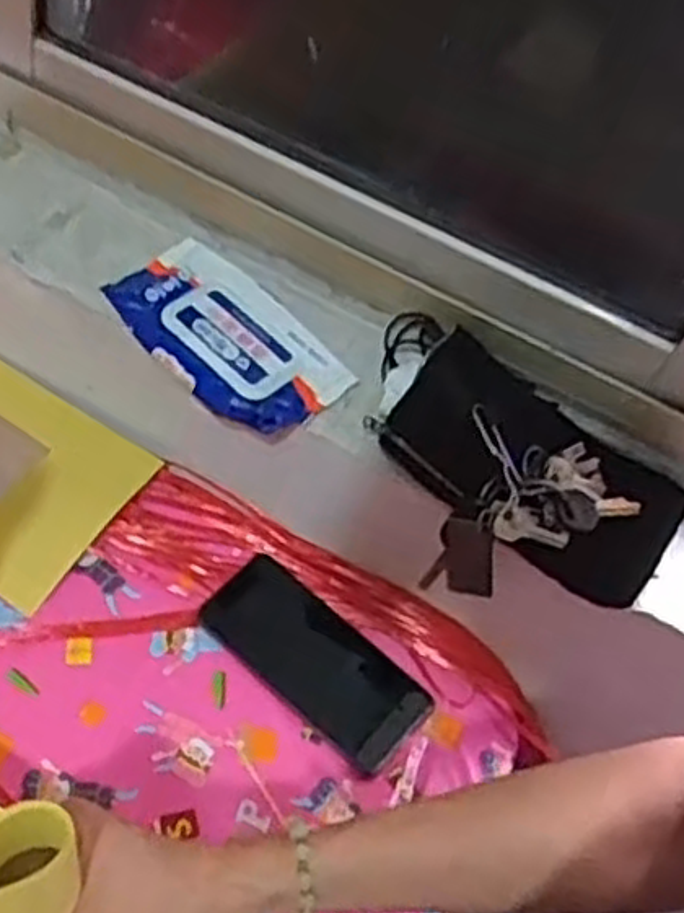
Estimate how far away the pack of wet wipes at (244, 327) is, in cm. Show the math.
Opposite edges: (148, 263), (309, 419)
Real size ≈ 15.9 cm
Size in pixels = √((309 − 148)² + (419 − 263)²) = 224 px
Focal length ≈ 1030 px
Distance from the camera = focal length × real size / size in pixels = 1030 × 15.9 / 224 = 73.1 cm
